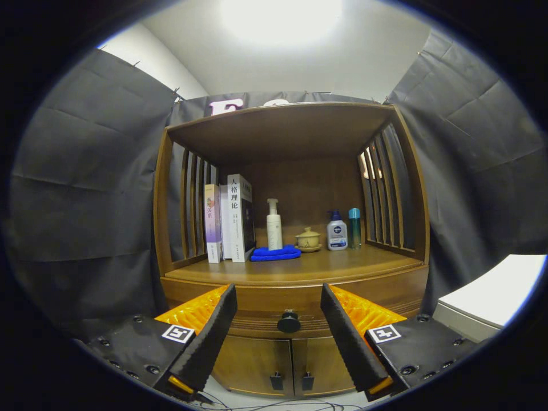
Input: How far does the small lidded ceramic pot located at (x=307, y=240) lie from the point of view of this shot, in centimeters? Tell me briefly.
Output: Roughly 53.6 cm from the viewpoint.
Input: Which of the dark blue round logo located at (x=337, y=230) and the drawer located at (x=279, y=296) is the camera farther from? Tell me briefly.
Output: Probably the dark blue round logo.
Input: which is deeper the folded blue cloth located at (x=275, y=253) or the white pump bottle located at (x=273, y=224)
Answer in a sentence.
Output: The white pump bottle is more distant.
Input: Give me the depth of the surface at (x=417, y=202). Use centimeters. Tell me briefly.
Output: Approximately 28.3 cm.
